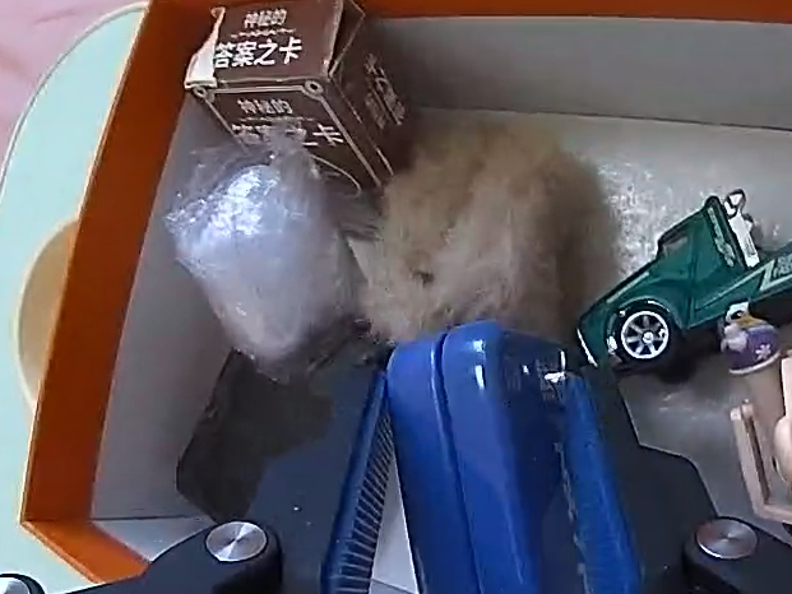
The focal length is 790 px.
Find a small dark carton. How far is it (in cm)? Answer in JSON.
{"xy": [301, 73], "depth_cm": 14.9}
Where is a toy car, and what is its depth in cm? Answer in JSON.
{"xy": [705, 268], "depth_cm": 13.8}
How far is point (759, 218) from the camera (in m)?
0.156
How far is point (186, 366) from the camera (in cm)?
18.1
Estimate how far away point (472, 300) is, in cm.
14.4
